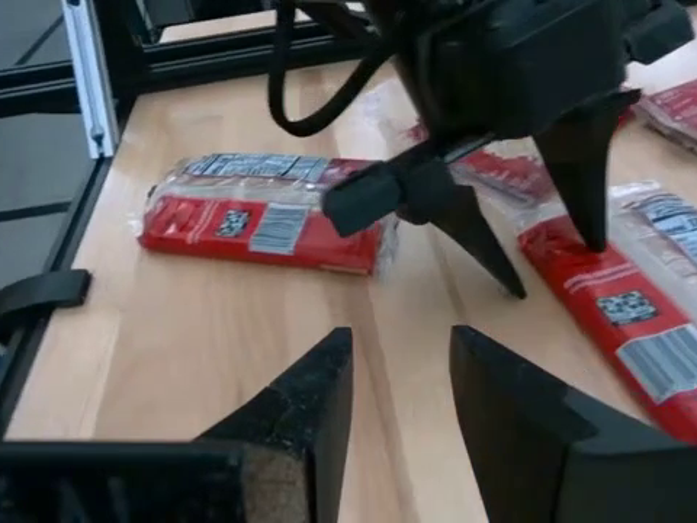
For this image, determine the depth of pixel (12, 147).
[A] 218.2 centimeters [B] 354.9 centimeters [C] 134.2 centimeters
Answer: [A]
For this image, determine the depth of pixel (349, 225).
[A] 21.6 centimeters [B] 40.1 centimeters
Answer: [A]
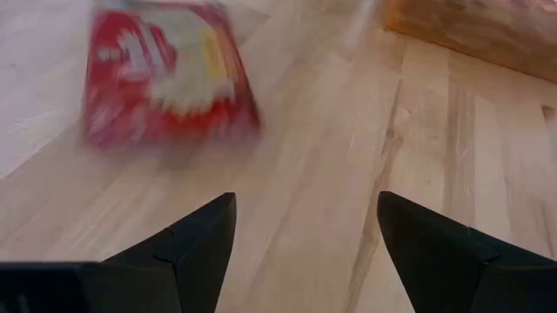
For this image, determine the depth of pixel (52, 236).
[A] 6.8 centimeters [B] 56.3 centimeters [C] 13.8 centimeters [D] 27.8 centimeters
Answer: [C]
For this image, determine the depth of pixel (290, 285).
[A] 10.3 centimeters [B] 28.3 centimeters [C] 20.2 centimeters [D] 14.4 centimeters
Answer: [D]
